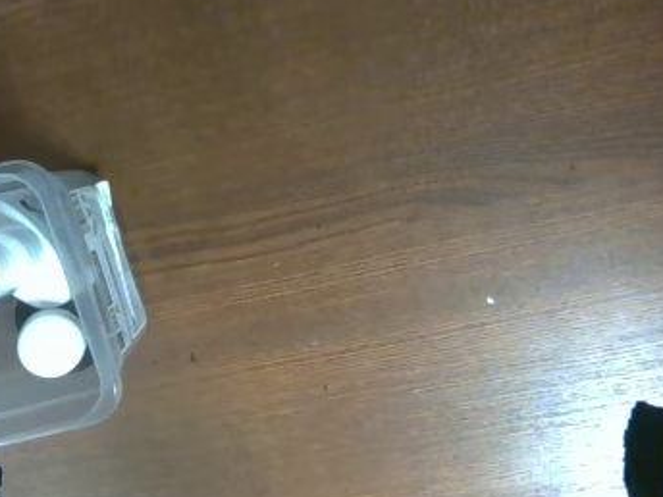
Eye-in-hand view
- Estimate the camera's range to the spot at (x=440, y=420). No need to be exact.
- 41 cm
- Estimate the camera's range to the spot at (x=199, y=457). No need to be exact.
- 41 cm
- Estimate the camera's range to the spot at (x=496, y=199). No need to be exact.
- 38 cm
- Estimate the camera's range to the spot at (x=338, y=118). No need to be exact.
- 37 cm
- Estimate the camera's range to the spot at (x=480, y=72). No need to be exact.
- 36 cm
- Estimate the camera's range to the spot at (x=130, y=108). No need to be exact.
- 37 cm
